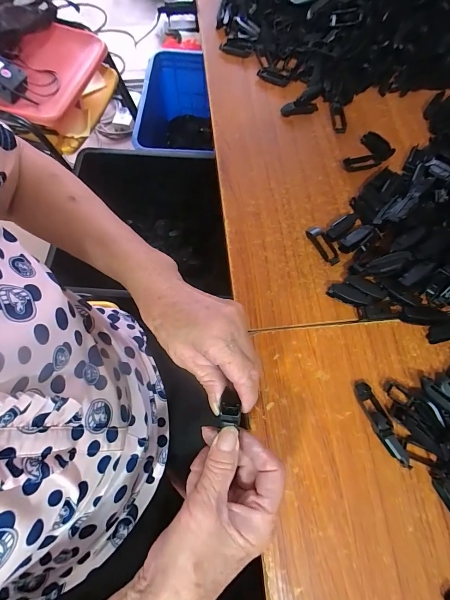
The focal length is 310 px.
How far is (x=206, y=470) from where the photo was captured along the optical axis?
0.713ft

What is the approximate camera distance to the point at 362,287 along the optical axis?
36.5 centimetres

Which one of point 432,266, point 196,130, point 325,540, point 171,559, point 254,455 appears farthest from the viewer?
point 196,130

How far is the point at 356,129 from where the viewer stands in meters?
0.47

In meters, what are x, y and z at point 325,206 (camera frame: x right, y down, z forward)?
(0.138, -0.129, 0.423)

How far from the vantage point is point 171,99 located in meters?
1.11

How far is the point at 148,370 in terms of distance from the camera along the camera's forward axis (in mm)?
407

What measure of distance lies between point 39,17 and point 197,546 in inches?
47.19

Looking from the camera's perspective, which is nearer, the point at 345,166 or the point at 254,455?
the point at 254,455

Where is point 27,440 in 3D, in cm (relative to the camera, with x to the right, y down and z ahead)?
(-13.8, 9.8, 21.5)

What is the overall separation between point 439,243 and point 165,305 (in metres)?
0.32

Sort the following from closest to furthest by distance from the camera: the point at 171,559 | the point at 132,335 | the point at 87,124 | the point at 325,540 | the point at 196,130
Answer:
the point at 171,559
the point at 325,540
the point at 132,335
the point at 87,124
the point at 196,130

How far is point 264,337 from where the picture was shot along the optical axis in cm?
35.2

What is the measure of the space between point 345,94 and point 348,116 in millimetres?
36

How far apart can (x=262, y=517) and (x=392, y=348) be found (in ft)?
0.78

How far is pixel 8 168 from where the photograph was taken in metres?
0.25

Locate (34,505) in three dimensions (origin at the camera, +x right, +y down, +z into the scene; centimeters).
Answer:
(-14.1, 15.2, 22.8)

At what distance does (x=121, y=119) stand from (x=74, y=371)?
1.33 m

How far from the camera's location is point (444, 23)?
478mm

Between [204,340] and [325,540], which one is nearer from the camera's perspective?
[204,340]

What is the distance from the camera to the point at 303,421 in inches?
12.78

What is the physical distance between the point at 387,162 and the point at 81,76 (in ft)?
2.92

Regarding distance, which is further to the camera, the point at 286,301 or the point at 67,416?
the point at 286,301
